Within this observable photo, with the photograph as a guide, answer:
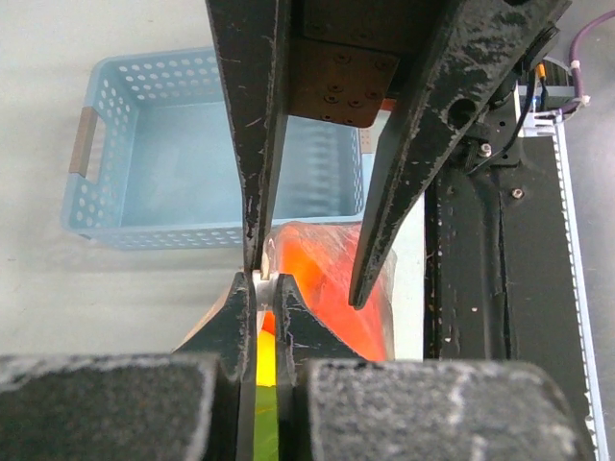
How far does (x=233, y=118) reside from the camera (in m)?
0.127

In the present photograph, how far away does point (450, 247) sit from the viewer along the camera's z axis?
0.420 m

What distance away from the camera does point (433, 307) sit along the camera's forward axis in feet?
1.345

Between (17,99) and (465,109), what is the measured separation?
64.6 cm

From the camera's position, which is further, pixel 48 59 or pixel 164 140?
pixel 48 59

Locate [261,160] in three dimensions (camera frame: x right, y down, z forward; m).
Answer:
(-0.015, -0.022, 0.133)

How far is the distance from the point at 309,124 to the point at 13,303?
1.301 ft

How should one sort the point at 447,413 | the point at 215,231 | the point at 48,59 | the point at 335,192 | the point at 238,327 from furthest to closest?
the point at 48,59
the point at 335,192
the point at 215,231
the point at 238,327
the point at 447,413

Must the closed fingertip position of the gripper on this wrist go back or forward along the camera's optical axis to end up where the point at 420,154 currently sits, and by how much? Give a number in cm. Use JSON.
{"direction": "back", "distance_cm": 2.1}

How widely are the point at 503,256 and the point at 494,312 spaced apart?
56 mm

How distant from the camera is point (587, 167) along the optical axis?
440mm

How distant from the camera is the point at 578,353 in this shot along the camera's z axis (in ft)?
1.229

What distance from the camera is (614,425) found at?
35.7 cm

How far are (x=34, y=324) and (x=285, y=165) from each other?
12.98 inches

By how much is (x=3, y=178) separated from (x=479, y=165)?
0.572 m

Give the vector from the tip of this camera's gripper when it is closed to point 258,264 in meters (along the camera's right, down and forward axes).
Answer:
(-0.005, -0.007, 0.003)

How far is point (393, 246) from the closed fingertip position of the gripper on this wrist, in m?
0.301

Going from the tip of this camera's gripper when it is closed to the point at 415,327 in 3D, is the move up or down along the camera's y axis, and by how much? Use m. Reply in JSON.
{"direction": "down", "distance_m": 0.072}

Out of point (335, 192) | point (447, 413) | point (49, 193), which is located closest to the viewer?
point (447, 413)

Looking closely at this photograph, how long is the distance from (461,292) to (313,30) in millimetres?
331

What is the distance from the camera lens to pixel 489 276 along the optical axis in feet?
1.333

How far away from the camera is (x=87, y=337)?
16.50 inches

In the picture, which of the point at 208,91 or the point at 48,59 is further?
the point at 48,59

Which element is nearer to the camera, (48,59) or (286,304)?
(286,304)

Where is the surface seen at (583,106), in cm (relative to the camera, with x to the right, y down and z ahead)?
(29.4, -13.3, 46.3)

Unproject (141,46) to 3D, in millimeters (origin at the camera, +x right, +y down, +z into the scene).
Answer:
(-233, -259, 562)

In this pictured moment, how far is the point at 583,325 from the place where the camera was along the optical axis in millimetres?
386
